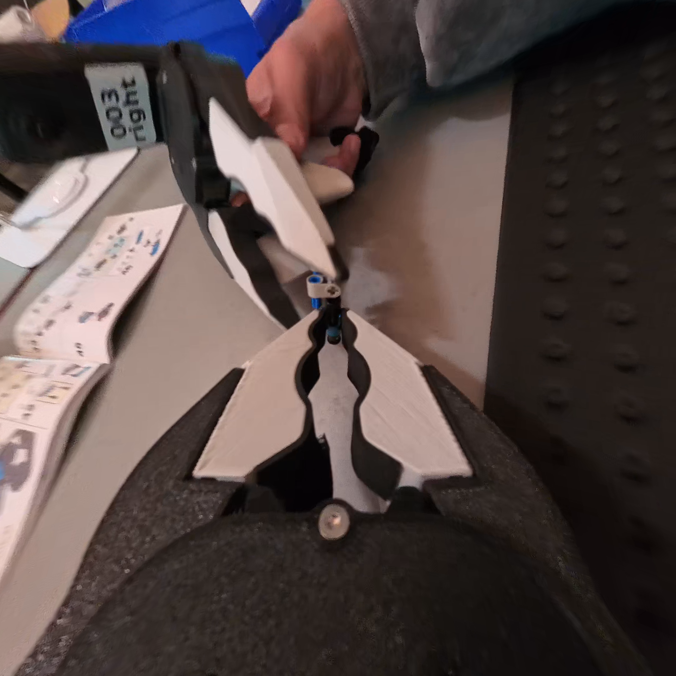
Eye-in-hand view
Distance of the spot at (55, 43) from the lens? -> Its depth is about 130 mm.
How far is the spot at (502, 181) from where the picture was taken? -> That's 200 mm.
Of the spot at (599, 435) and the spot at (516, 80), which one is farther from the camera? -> I'd go with the spot at (516, 80).
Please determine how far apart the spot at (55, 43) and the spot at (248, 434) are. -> ~200 mm
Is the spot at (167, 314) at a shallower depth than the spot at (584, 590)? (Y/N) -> N.
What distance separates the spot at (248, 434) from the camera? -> 72 mm from the camera.
